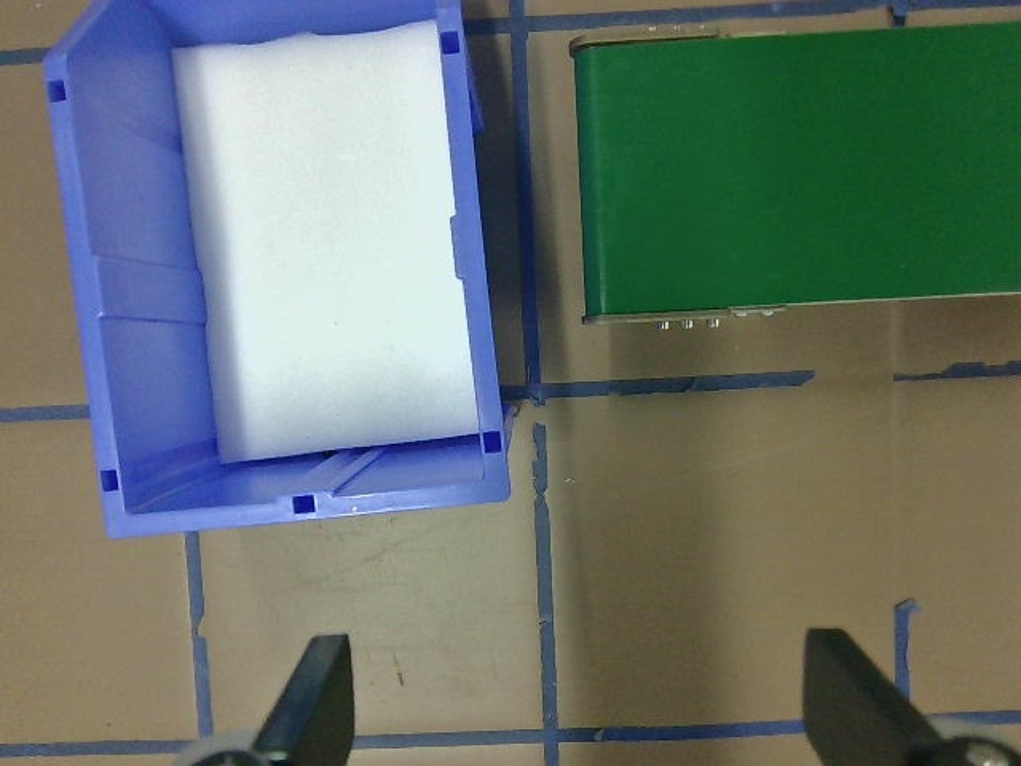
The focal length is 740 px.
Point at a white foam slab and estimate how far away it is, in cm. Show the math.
Position in the image: (316, 152)
Edges: (304, 35), (350, 445)
Size in pixels = sqrt((350 - 304)**2 + (445 - 35)**2) = 413 px
Actual size ~ 25.1 cm
Distance = focal length * actual size / size in pixels = 740 * 25.1 / 413 = 45.0 cm
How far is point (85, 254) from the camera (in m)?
0.36
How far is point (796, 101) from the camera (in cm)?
40.8
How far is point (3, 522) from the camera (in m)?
0.51
